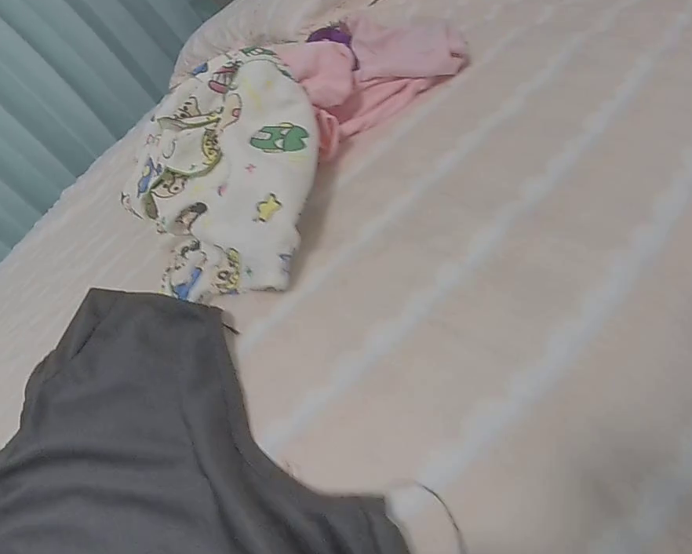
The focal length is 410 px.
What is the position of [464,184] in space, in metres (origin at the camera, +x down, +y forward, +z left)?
(-0.065, 0.305, -0.085)

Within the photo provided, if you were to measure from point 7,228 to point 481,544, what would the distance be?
1.700 m

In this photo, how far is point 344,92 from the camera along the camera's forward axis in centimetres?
41.2

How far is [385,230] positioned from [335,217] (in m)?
0.051

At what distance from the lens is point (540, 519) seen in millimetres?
148

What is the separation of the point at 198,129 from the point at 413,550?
0.401 metres

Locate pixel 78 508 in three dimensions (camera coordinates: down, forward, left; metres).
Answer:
(0.161, 0.211, 0.180)

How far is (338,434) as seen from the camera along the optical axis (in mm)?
206

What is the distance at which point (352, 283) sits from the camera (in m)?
0.279

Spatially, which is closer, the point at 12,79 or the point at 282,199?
the point at 282,199

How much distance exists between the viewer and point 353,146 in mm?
406

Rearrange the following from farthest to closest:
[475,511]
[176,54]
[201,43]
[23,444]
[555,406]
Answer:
[176,54]
[201,43]
[23,444]
[555,406]
[475,511]

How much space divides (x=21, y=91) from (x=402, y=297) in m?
1.556

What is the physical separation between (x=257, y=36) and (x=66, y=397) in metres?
0.764

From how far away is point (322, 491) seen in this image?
0.609 ft

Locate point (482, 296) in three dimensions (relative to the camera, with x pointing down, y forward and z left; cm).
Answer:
(0.9, 23.5, -7.5)

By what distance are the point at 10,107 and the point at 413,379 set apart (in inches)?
62.86

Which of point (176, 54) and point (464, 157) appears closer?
point (464, 157)

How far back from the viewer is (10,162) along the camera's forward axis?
114.3 cm

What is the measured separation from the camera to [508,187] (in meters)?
0.286

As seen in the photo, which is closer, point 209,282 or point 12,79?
point 209,282

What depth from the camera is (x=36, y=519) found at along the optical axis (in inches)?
8.49

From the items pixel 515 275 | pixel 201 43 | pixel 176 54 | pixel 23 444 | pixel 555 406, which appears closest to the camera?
pixel 555 406
